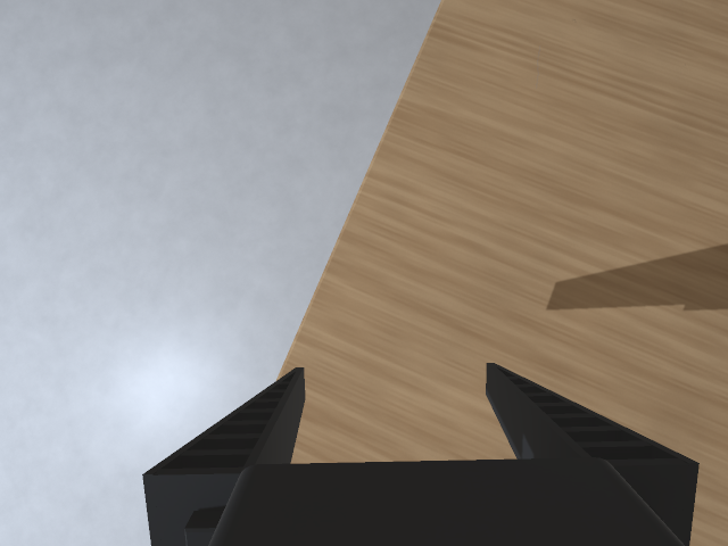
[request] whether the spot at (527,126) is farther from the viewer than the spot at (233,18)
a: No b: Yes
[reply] a: No
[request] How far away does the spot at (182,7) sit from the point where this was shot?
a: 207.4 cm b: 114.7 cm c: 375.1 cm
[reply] b: 114.7 cm
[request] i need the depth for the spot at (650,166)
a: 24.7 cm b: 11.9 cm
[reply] a: 24.7 cm
